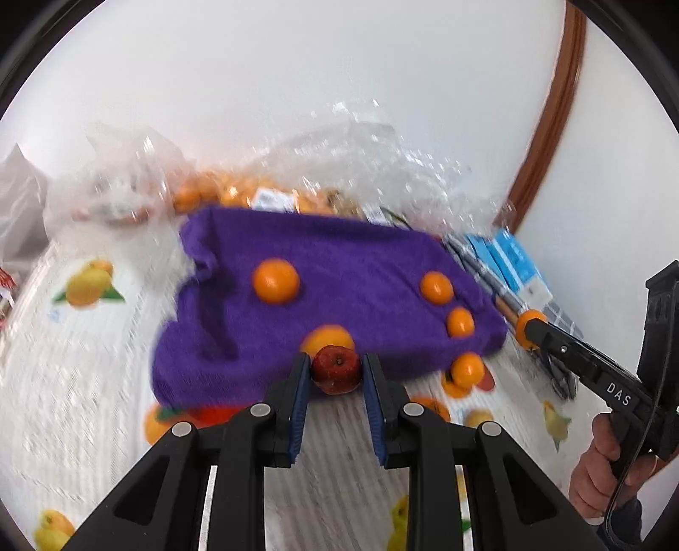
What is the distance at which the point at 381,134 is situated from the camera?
0.40 meters

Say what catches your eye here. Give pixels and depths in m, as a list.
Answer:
- purple towel (340, 254): 0.325 m
- red apple (336, 370): 0.109 m

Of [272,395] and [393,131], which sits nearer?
[272,395]

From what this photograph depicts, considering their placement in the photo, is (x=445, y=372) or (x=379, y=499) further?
(x=445, y=372)

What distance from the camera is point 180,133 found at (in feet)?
0.99

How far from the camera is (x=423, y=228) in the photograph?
42.5 cm

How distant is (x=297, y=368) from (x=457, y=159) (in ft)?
1.92

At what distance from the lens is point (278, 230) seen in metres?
0.30

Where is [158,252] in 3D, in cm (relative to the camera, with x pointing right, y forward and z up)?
(-19.0, 23.1, 4.4)

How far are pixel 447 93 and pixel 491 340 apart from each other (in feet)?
1.56

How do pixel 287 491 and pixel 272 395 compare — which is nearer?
pixel 272 395

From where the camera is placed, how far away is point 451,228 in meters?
0.45

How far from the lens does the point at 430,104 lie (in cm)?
38.7

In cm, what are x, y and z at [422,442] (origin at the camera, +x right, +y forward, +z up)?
(2.4, 6.1, -4.1)

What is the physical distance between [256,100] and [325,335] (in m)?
0.38

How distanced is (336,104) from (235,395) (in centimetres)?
44.0

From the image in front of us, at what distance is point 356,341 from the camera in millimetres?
225

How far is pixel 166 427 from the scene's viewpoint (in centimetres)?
12.3
